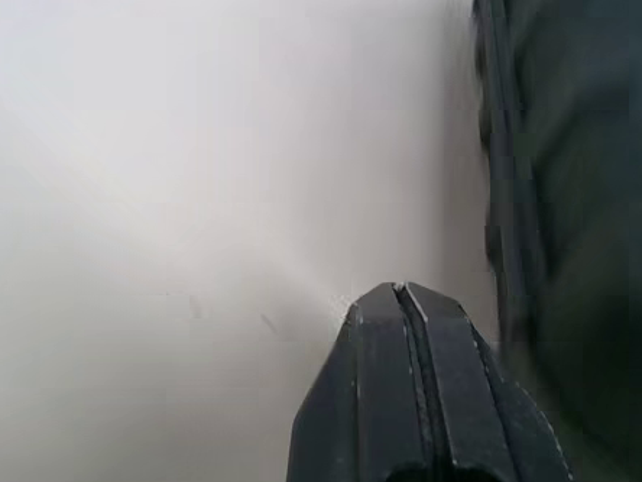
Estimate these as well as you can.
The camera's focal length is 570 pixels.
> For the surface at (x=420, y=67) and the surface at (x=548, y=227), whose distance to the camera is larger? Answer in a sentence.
The surface at (x=420, y=67) is the more distant one.
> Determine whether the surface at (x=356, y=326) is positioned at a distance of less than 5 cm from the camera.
No
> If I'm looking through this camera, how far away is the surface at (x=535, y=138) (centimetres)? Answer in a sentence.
The surface at (x=535, y=138) sits about 12.6 cm away.
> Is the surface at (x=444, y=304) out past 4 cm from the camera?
Yes
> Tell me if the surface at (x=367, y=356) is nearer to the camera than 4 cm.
No
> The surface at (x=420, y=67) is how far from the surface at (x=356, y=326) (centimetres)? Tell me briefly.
Looks like 15.9 cm.
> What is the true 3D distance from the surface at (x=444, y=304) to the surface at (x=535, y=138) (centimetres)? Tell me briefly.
~6.4 cm
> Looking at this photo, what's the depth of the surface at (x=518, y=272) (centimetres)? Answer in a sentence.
It's roughly 10.7 cm from the lens.
